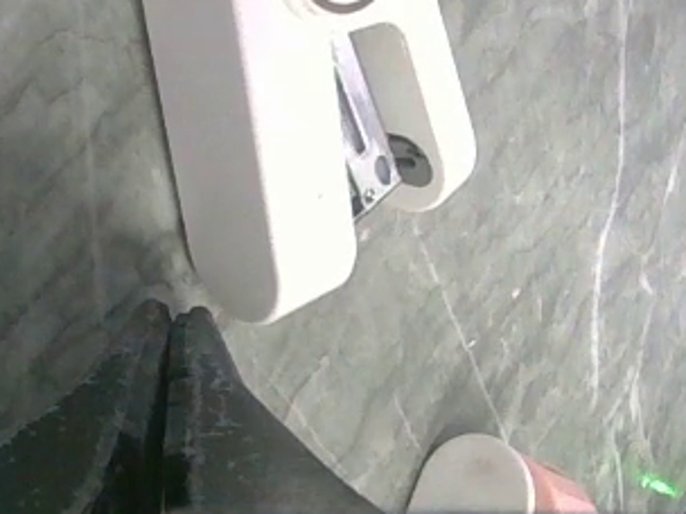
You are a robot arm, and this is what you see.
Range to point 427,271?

About 8.0 inches

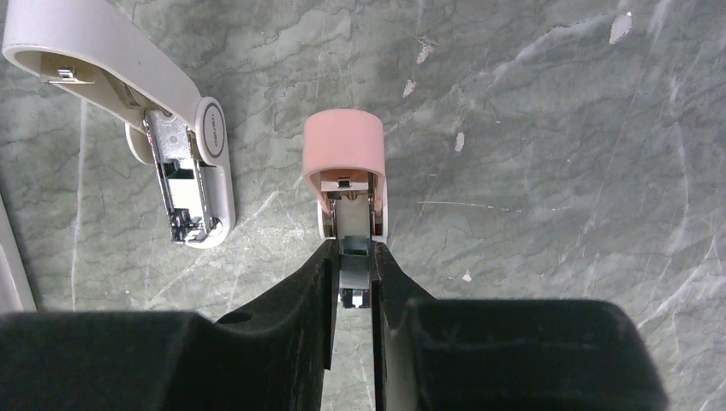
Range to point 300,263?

About 7.0 inches

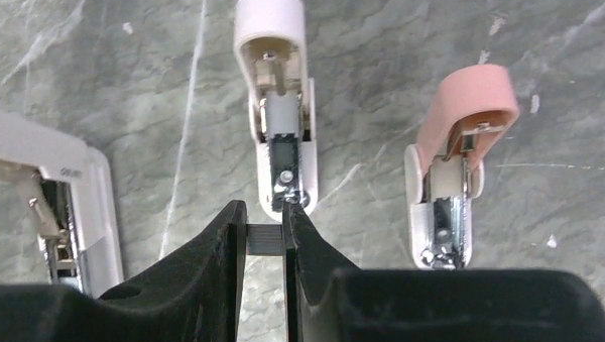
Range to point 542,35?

About 7.6 inches

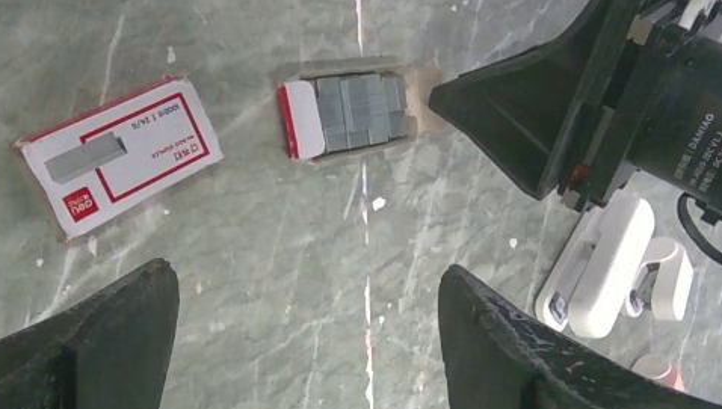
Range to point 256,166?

About 11.5 inches

